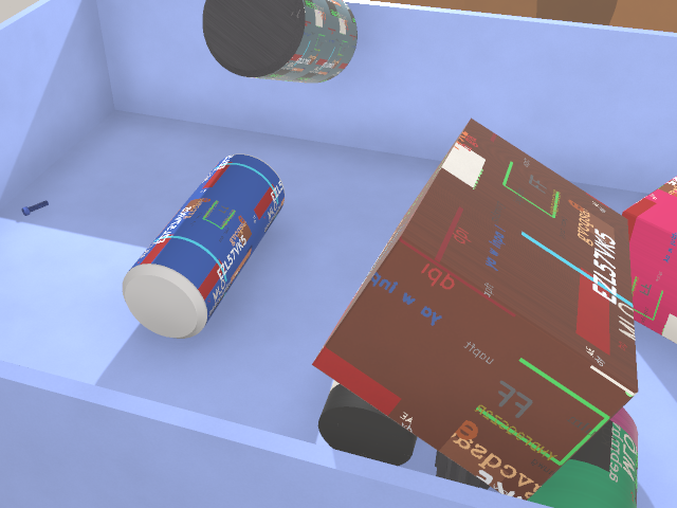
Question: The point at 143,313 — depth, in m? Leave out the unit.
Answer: 0.455

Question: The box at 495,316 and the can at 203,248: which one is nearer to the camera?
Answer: box

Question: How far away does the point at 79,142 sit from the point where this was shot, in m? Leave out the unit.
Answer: 0.649

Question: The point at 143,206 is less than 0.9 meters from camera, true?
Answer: yes

